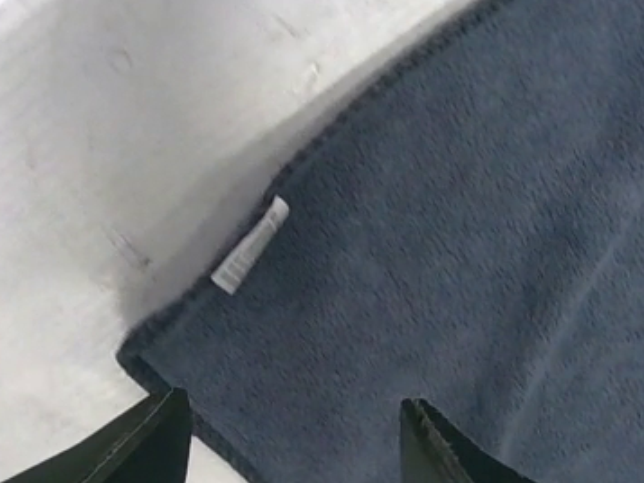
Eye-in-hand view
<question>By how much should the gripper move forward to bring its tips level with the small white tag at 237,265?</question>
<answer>46 mm</answer>
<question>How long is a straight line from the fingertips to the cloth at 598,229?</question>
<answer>107 mm</answer>
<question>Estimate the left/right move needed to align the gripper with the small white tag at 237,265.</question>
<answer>16 mm to the left</answer>
